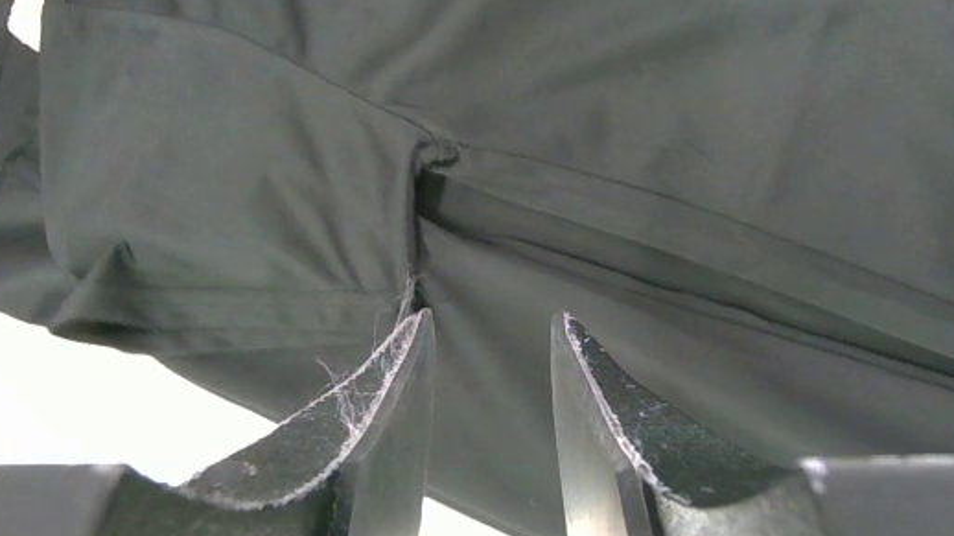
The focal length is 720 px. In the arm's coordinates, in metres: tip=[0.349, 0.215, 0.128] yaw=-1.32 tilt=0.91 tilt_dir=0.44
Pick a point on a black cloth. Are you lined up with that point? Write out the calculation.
Black cloth: at (349, 80)
Going straight down, the gripper lands at: (566, 299)
Gap right in the image ~ -0.082 m
Gap up in the image ~ 0.083 m
Image right, in the arm's axes = (cos(yaw), sin(yaw)) = (cos(-1.32), sin(-1.32)) = (0.248, -0.969)
Image up, in the arm's axes = (-sin(yaw), cos(yaw)) = (0.969, 0.248)
Move = gap right * image right + gap up * image up = -0.082 * (0.248, -0.969) + 0.083 * (0.969, 0.248) = (0.060, 0.100) m
Target = tip + move = (0.349, 0.215) + (0.060, 0.100) = (0.409, 0.315) m
Distance to move = sqrt(0.060**2 + 0.100**2) = 0.117 m
Lined up (within 0.02 m)? 0.117 >= 0.02, so no
